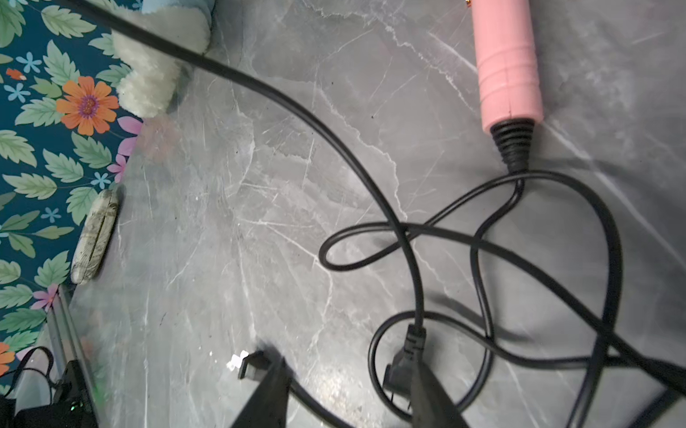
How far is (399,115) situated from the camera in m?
0.257

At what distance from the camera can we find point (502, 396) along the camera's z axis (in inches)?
6.89

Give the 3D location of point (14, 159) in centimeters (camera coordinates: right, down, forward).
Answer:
(-59.7, -9.3, 53.5)

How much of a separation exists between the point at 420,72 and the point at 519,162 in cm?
11.8

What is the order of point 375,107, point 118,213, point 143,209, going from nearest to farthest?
point 375,107 → point 143,209 → point 118,213

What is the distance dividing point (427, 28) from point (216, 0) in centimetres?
46.2

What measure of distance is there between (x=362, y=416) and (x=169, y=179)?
0.431 m

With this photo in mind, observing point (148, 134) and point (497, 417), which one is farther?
point (148, 134)

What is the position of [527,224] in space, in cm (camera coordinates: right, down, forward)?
(11.3, 0.6, 18.7)

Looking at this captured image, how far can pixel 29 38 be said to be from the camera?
49.8 centimetres

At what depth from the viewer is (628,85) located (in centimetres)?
17.4

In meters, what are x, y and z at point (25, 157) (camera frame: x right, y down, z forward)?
(-0.587, -0.098, 0.545)

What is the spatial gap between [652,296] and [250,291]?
29.7cm

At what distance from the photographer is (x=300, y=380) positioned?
0.829 ft

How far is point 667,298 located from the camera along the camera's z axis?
147mm

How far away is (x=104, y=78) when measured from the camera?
0.583 m

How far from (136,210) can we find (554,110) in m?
0.600

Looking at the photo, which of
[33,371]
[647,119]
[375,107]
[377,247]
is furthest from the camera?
[33,371]

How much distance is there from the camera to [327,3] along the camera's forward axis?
0.351 meters

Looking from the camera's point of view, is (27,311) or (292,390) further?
(27,311)

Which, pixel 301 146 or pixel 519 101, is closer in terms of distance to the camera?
pixel 519 101

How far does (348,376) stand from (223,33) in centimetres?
51.2

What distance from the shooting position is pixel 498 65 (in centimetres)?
18.6
